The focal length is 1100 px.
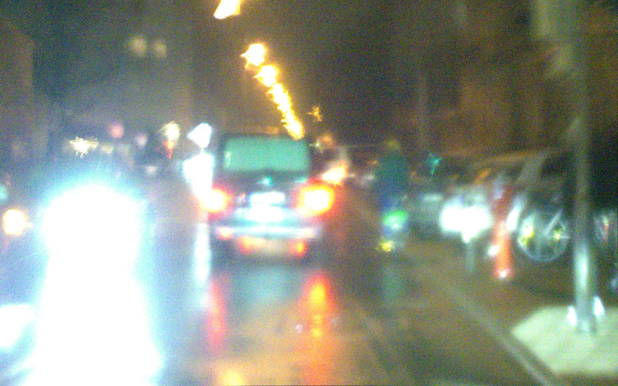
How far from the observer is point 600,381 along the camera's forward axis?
284 inches

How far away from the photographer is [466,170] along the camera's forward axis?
16527 mm

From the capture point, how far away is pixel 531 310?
986cm

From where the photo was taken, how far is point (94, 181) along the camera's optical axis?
53.3 feet

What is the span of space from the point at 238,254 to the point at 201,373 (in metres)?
9.01

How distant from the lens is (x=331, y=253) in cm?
1652

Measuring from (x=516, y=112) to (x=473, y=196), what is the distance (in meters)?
26.1

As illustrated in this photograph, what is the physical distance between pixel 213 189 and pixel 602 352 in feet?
30.6

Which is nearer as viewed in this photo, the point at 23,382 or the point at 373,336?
the point at 23,382

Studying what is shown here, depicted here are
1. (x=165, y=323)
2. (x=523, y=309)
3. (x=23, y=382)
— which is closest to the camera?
(x=23, y=382)

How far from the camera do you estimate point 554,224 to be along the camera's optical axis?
14510 mm

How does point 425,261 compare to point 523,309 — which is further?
point 425,261

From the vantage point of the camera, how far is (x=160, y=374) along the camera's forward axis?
7.35m

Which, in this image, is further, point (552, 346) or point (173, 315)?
point (173, 315)

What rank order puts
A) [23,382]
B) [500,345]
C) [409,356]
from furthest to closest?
[500,345], [409,356], [23,382]

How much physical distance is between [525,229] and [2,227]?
7760 millimetres

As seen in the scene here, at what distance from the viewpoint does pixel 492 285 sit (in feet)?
38.7

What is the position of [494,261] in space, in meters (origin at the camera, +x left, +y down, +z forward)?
(-2.38, 0.91, 13.98)

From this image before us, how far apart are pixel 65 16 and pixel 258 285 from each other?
60161mm

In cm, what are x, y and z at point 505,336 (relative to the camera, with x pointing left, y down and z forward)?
(-159, 118, 884)

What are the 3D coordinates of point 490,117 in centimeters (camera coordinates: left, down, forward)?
(-813, -317, 4885)

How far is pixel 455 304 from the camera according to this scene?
10675mm

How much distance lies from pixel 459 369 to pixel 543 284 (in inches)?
175
